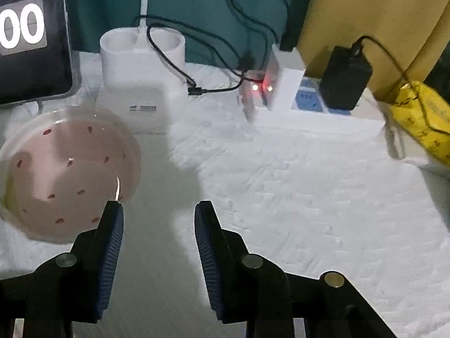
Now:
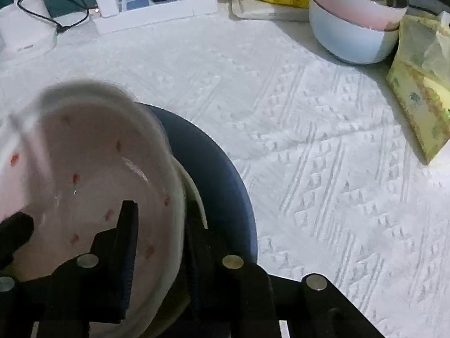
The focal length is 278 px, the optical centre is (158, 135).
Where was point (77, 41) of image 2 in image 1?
[222, 125]
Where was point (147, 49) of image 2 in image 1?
[319, 184]
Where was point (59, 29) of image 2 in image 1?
[191, 90]
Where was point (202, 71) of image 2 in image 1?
[372, 238]
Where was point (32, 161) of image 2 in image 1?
out of view
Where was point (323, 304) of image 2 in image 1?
on the gripper
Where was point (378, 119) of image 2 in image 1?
out of view
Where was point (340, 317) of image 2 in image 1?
on the gripper
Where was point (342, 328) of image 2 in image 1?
on the gripper
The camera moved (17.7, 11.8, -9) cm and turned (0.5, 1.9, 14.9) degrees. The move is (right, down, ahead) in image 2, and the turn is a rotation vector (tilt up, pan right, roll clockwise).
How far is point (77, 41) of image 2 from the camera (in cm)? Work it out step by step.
Match in image 1: (222, 125)
Lens distortion: too large to triangulate
Depth ≈ 39.0 cm
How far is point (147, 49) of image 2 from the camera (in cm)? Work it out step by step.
Match in image 1: (319, 184)
Lens distortion: too large to triangulate
Depth ≈ 34.1 cm
